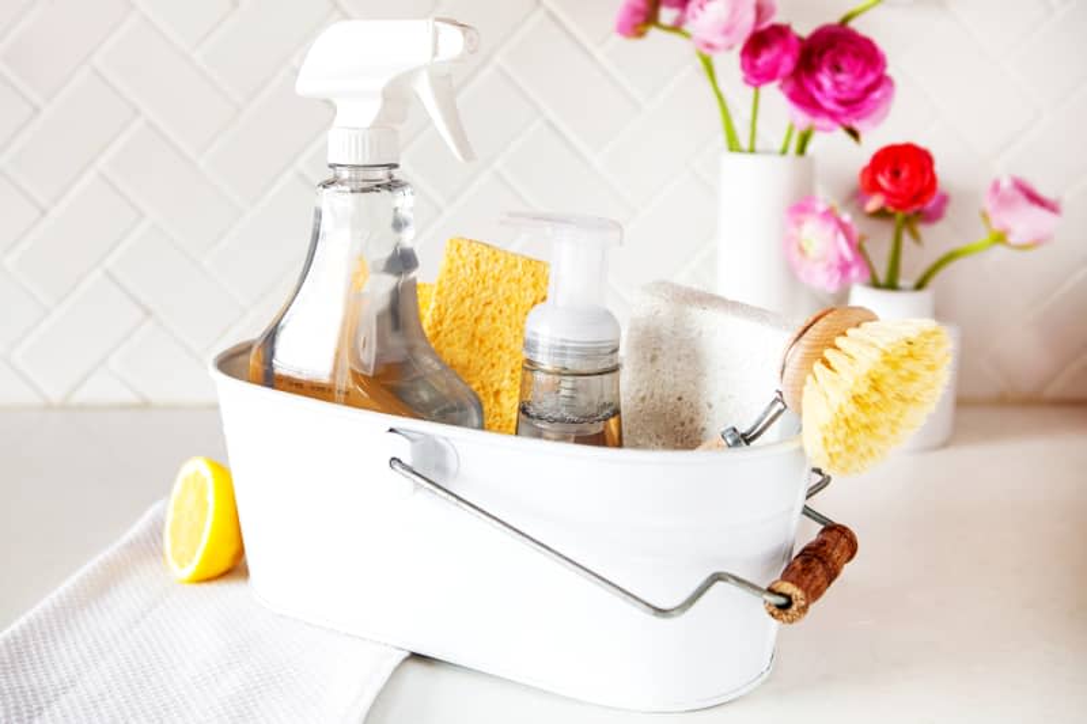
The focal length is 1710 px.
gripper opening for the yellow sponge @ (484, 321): 7 centimeters.
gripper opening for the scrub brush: 7 centimeters.
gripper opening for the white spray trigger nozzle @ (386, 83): 9 centimeters.
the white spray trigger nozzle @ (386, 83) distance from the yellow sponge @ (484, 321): 14 centimeters.
